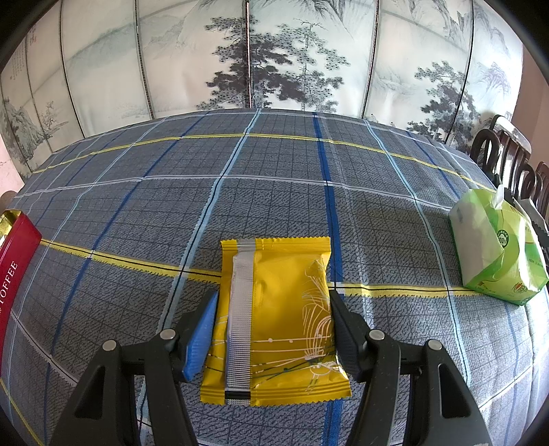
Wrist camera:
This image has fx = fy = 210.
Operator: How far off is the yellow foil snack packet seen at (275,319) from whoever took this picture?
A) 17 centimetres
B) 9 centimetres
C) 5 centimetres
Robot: B)
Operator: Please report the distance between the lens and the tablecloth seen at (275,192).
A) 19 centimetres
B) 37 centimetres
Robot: A)
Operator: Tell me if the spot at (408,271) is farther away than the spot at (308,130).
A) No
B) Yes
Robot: A)
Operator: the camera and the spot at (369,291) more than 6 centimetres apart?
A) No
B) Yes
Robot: B)
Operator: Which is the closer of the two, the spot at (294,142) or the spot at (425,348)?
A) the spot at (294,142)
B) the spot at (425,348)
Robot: B)
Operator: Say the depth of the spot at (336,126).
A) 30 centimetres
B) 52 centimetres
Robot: A)
